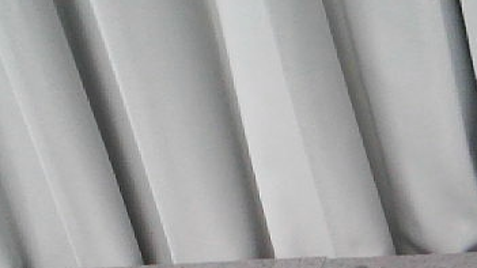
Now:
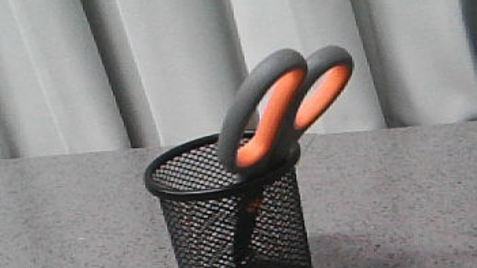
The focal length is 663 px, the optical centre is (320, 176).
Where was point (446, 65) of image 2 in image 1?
[453, 194]
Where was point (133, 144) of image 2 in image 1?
[145, 260]
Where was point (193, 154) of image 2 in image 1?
out of view
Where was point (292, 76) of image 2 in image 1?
out of view
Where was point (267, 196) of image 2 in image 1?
out of view
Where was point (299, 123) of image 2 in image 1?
out of view
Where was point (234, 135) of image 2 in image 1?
out of view
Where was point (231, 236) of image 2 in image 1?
out of view
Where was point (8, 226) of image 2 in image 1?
out of view
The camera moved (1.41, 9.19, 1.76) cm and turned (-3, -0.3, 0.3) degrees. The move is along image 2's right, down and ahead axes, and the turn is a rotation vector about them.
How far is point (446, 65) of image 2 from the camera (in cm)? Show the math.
Match in image 1: (453, 194)
Lens distortion: small
Without the rotation = (453, 194) rotated by (3, 0.3, -0.3) degrees = (457, 159)
Disparity in y = 159 - 65 = 94 px
Pixels from centre = 159 - 176 = -17 px
Depth = (focal length · move down - pixels from centre · move ahead) / disparity = (663 · 9.19 - (-17) · 1.76) / 94 = (6092.97 - (-29.92)) / 94 = 6122.89 / 94 = 65.1 cm
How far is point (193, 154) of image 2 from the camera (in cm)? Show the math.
Match in image 1: out of view, so can't triangulate
Depth by eye ≈ 41.1 cm
